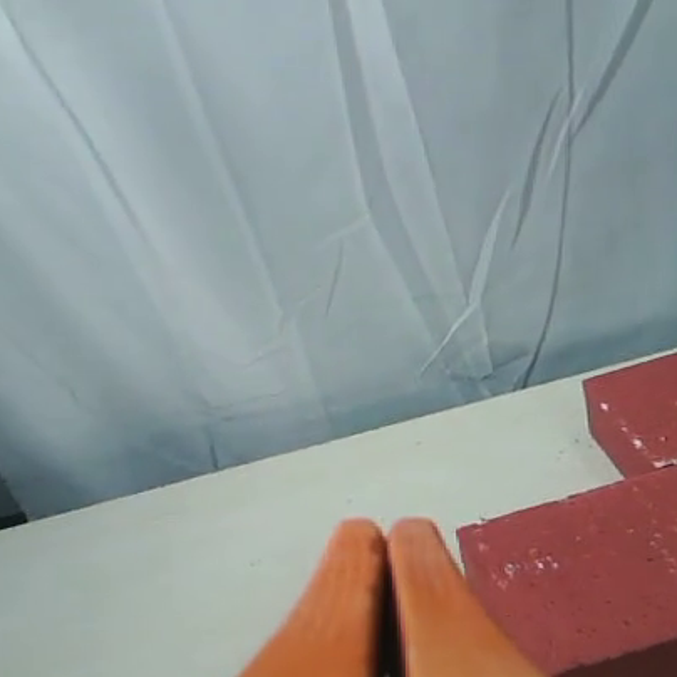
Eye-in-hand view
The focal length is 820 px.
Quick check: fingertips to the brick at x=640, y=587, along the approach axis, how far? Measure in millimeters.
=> 263 mm.
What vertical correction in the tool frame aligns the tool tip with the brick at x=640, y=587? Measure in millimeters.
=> Move the gripper 188 mm down.
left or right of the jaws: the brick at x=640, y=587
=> Pretty sure it's right.
